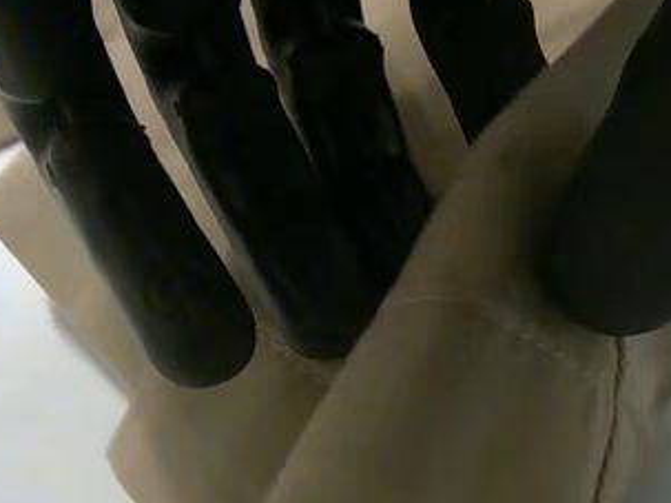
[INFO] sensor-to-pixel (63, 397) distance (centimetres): 19.4
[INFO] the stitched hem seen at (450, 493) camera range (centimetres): 10.5
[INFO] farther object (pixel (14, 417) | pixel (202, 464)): pixel (14, 417)
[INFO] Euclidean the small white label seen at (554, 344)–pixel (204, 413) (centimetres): not in view
